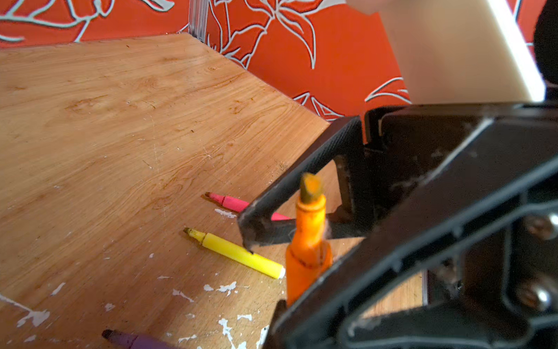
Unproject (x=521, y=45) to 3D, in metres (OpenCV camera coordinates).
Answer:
(0.076, -0.038, 0.066)

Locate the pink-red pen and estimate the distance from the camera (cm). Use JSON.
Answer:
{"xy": [232, 203], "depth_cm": 31.8}

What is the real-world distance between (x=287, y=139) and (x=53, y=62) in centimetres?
39.0

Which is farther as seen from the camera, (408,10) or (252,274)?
(252,274)

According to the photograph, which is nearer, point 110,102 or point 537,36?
point 537,36

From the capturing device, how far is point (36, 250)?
23.4cm

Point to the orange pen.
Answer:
(309, 237)

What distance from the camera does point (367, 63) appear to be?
560 mm

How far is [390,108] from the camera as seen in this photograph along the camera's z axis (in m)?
0.122

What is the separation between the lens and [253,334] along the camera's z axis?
233mm

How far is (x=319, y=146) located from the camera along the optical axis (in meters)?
0.114

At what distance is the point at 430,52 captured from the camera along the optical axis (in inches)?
3.40

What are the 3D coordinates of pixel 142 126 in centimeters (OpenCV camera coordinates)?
(-20.2, -6.6, 37.7)

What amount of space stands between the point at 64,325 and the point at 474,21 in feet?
1.016

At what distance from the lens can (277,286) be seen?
0.272m

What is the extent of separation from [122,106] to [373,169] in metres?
0.409

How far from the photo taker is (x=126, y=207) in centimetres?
28.5

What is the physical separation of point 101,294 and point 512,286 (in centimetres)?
28.4

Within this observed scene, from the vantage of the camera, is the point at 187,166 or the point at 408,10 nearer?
the point at 408,10
